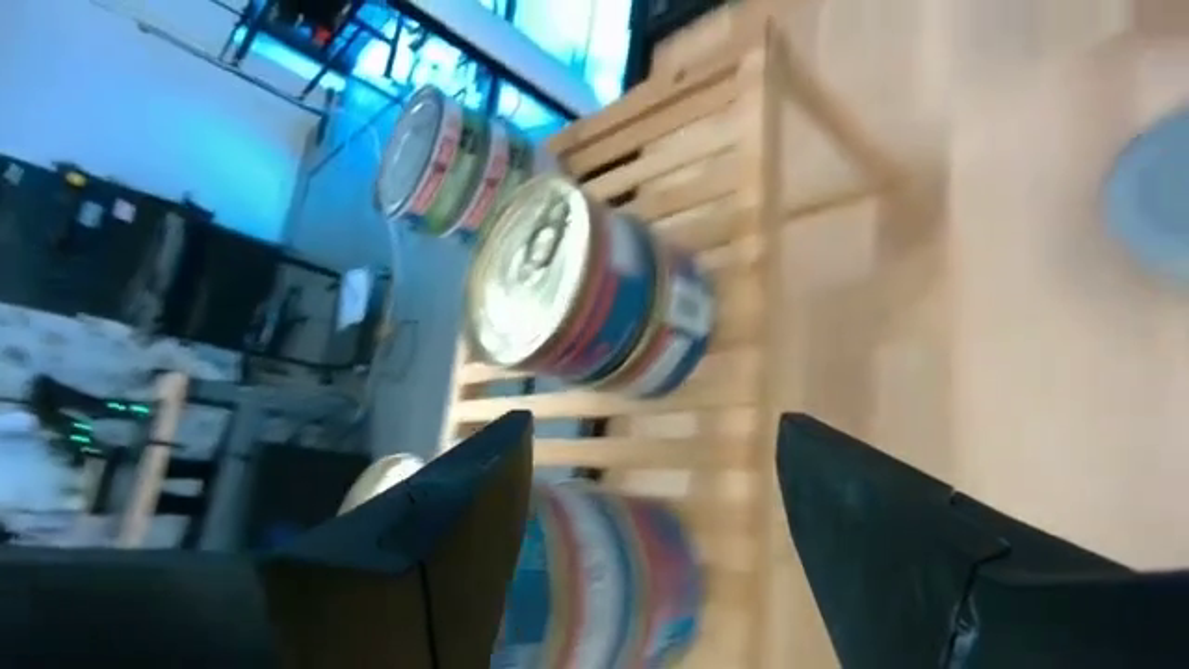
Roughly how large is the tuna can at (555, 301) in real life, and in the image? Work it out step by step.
True span: about 7.2 cm
Opposite edges: (538, 373), (583, 194)
Span in pixels = sqrt((583 - 538)^2 + (373 - 194)^2) = 185 px
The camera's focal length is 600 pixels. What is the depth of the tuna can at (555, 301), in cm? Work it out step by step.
Distance from the camera = focal length * true span / span in pixels = 600 * 7.2 / 185 = 23.4 cm
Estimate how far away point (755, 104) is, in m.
0.290
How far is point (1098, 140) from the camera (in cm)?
32.5
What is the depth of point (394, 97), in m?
3.482
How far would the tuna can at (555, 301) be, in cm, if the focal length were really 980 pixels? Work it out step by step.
Distance from the camera = focal length * true span / span in pixels = 980 * 7.2 / 185 = 38.1 cm
